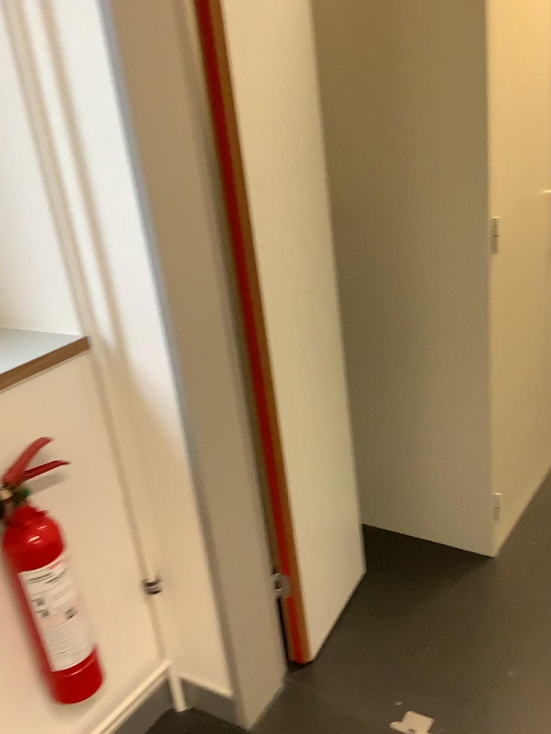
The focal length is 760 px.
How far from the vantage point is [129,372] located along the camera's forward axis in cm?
152

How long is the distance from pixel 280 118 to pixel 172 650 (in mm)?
1249

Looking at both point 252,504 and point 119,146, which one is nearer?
point 119,146

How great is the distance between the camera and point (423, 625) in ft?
6.55

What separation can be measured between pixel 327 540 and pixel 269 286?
751mm

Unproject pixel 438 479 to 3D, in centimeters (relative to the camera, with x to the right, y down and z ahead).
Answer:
(48, 33, 225)

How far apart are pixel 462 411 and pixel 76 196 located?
1219 mm

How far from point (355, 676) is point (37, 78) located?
1.51 m

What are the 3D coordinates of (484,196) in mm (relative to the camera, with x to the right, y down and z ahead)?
(516, -420, 1887)

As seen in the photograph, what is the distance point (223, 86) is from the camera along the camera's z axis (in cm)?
144

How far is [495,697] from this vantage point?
174 cm

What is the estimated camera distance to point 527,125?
6.76 feet

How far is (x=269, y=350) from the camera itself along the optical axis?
1655 millimetres

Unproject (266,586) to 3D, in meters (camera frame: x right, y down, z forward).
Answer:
(-0.02, 0.53, 1.82)

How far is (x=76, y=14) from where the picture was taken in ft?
4.19

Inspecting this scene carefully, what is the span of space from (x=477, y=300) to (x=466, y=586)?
2.65 ft

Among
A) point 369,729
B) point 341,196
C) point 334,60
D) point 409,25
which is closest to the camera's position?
point 369,729

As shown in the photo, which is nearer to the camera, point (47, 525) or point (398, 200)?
point (47, 525)

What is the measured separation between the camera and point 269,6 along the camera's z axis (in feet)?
5.11

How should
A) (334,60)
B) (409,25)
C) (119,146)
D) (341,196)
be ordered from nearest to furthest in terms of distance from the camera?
(119,146)
(409,25)
(334,60)
(341,196)

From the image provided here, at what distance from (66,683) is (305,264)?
1.03 m

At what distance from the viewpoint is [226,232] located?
153 cm

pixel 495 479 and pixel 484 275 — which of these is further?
pixel 495 479
